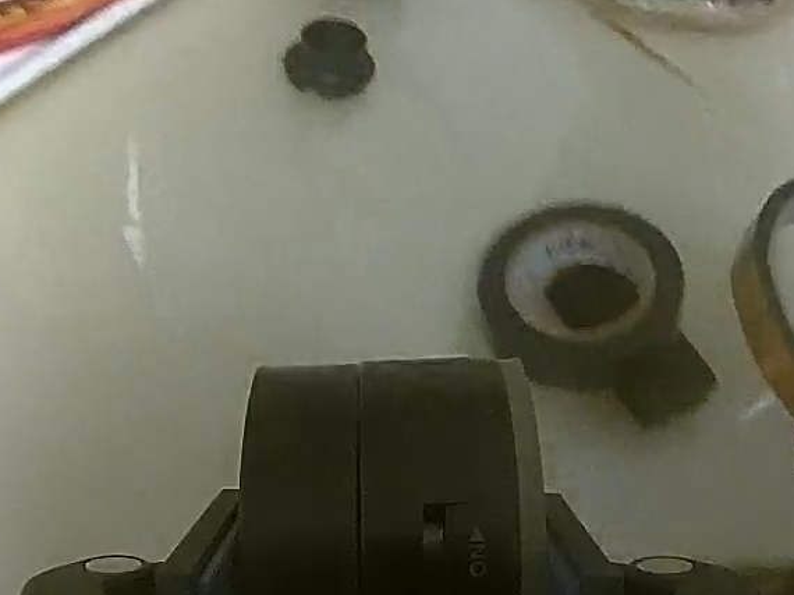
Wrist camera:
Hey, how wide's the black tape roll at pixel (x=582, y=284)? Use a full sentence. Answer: The estimated width of the black tape roll at pixel (x=582, y=284) is 69 mm.
